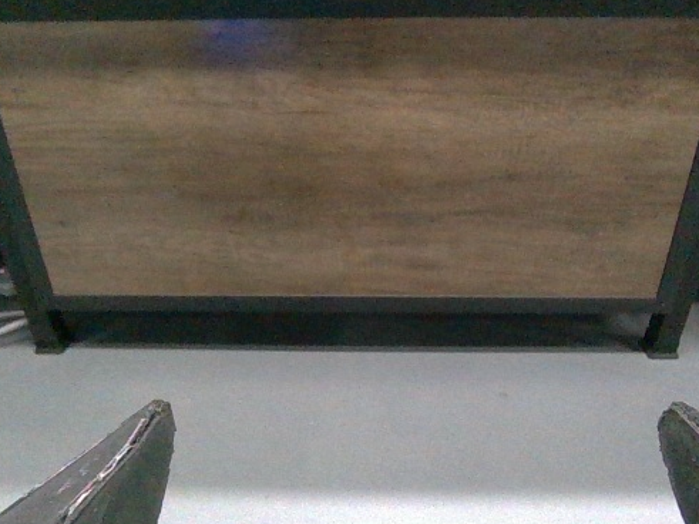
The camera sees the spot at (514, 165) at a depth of 78.1 centimeters.
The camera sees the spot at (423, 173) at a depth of 79.3 centimeters.
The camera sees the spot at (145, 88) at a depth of 76.1 centimeters.
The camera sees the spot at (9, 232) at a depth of 87.9 centimeters.
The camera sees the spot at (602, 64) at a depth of 71.8 centimeters.
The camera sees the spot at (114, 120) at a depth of 78.3 centimeters.
